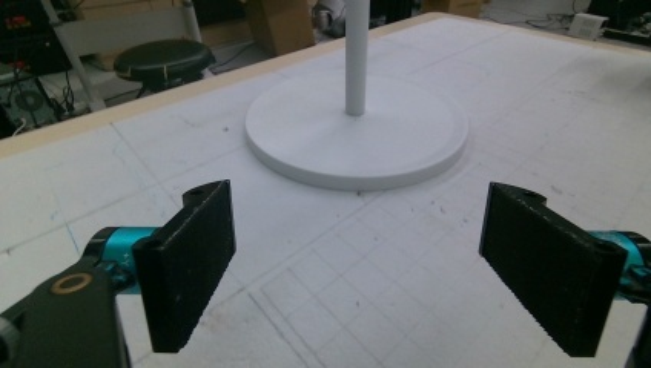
depth reading for pixel 131,43: 64 inches
pixel 473,187 depth: 10 inches
less depth (pixel 578,183 vs pixel 97,109): pixel 578,183
pixel 255,111 depth estimate: 13 inches
depth to pixel 201,347: 6 inches
pixel 94,220 camera range: 9 inches
point-to-point distance pixel 578,183–pixel 473,187: 3 inches
